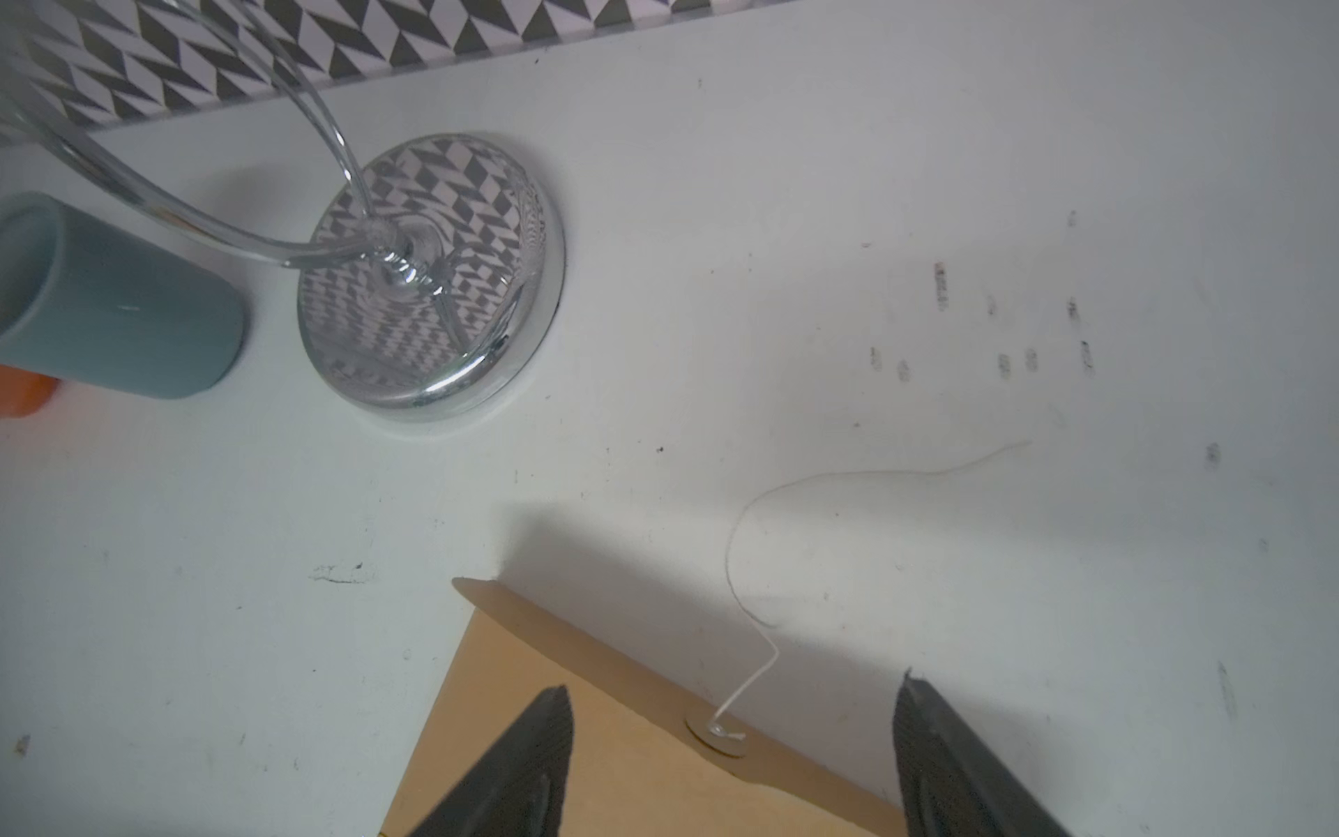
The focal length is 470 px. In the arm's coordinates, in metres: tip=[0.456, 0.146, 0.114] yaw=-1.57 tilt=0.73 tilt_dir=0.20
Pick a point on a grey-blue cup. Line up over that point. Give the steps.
Grey-blue cup: pixel (141, 294)
Going straight down, the gripper lands at: (747, 630)
Offset right in the picture ≈ -0.296 m
Offset up in the picture ≈ 0.144 m
Picture right, in the arm's axes = (cos(yaw), sin(yaw)) = (cos(-1.57), sin(-1.57)) = (0.001, -1.000)
Picture up, in the arm's axes = (-sin(yaw), cos(yaw)) = (1.000, 0.001)
Move = offset right · picture right + offset up · picture up = -0.296 · (0.001, -1.000) + 0.144 · (1.000, 0.001) = (0.144, 0.296) m
Goal = tip + move = (0.456, 0.146) + (0.144, 0.296) = (0.600, 0.442) m
Distance to move = √(0.144² + 0.296²) = 0.329 m
Lined up before moving (within 0.02 m)? 0.329 ≥ 0.02, so no
